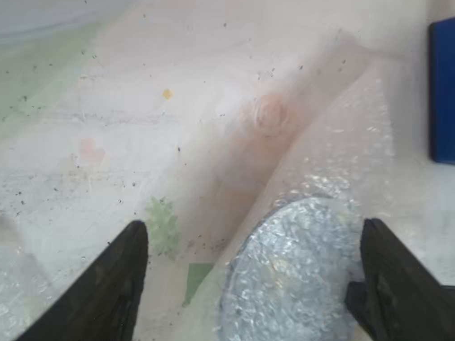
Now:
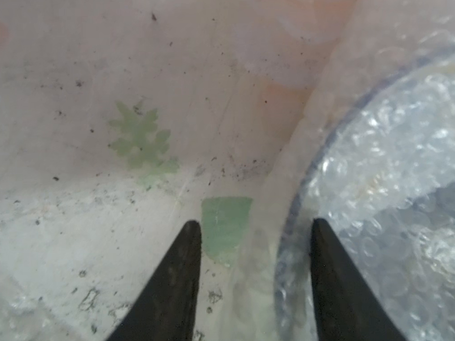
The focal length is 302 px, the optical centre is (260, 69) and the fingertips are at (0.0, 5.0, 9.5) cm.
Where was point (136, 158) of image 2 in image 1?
[156, 232]
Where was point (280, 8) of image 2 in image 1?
[244, 147]
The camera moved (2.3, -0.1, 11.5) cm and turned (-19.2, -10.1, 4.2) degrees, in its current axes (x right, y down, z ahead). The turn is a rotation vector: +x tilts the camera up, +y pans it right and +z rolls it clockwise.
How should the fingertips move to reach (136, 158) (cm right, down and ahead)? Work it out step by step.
Match in image 1: (156, 232)
Lens distortion: small
Corrected for the turn = (156, 232) rotated by (19.2, 10.1, -4.2) degrees = (228, 118)
Disparity in x = 228 - 136 = 92 px
Pixels from centre = 228 - 260 = -32 px
Depth = (focal length · move right - pixels from centre · move ahead) / disparity = (302 · 2.3 - (-32) · 11.5) / 92 = (694.6 - (-368)) / 92 = 1062.6 / 92 = 11.5 cm
Right of the camera ≈ -4.7 cm
Down from the camera ≈ 3.2 cm
From the fingertips = (right, down, depth) - fingertips = (-4.7, 3.2, 11.5) - (0.0, 5.0, 9.5) = (-4.7, -1.8, 2.0) cm
If I closed now, would that point be between the fingertips? no
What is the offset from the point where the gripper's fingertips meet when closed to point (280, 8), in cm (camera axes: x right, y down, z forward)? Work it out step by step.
Match in image 1: (244, 147)
Lens distortion: small, but non-square pixels can throw off triangulation
Depth ≈ 12.4 cm
Right of the camera = (x - centre x) · depth / focal length = (280 - 260) · 12.4 / 302 = 0.8 cm
Down from the camera = (y - centre y) · depth / focal length = (8 - 69) · 12.4 / 302 = -2.5 cm
From the fingertips = (right, down, depth) - fingertips = (0.8, -2.5, 12.4) - (0.0, 5.0, 9.5) = (0.8, -7.5, 2.9) cm
If I closed now, would that point be between the fingertips? no
